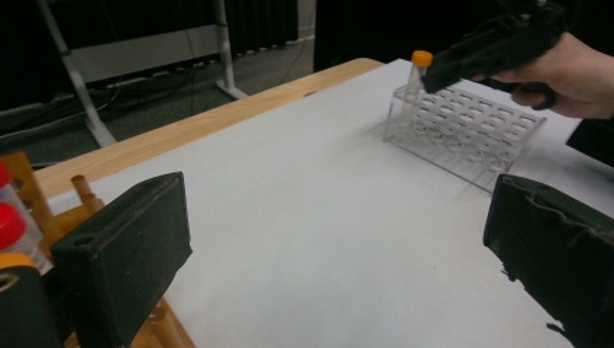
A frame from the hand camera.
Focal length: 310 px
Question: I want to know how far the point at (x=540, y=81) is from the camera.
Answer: 32.3 cm

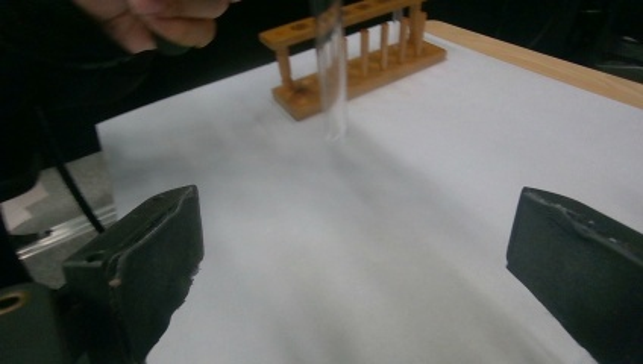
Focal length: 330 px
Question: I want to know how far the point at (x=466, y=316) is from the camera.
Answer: 21.0 cm

